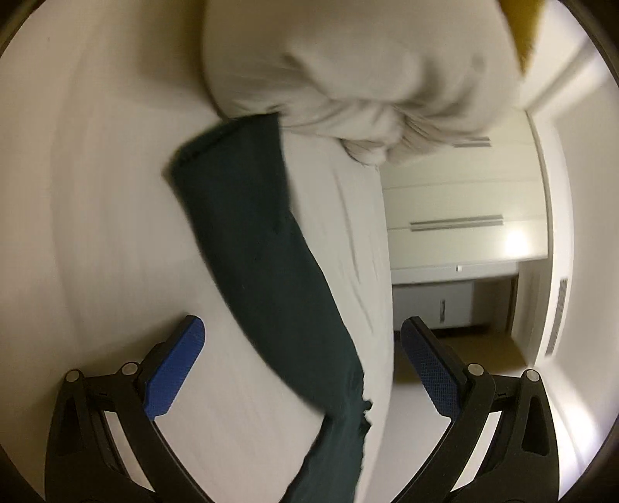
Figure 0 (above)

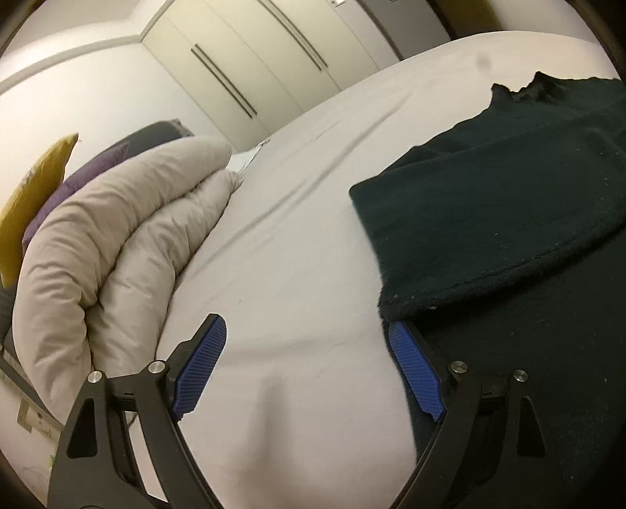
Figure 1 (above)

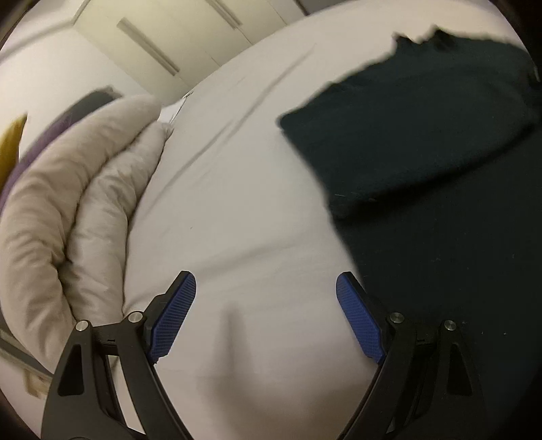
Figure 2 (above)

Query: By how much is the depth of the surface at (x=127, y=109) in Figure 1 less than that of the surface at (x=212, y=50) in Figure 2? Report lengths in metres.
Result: 0.47 meters
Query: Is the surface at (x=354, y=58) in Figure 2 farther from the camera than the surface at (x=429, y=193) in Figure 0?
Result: no
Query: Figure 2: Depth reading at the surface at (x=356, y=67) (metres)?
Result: 0.23 meters
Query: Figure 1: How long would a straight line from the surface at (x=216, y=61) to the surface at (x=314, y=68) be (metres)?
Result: 0.93 meters
